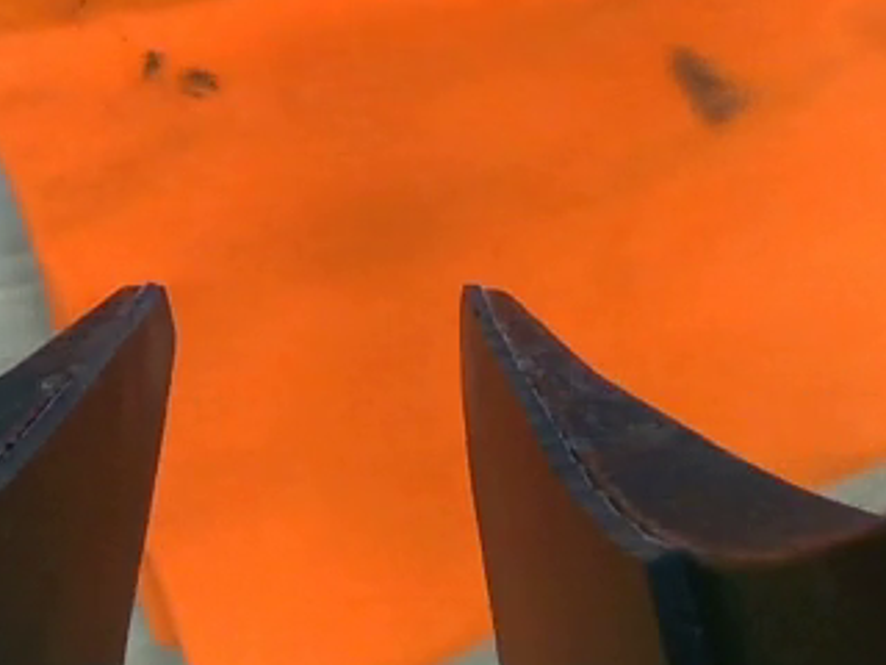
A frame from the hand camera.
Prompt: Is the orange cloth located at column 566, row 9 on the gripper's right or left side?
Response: Right, judging by the image.

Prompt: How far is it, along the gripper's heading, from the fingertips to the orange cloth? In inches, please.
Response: 4.2 inches in the pointing direction.

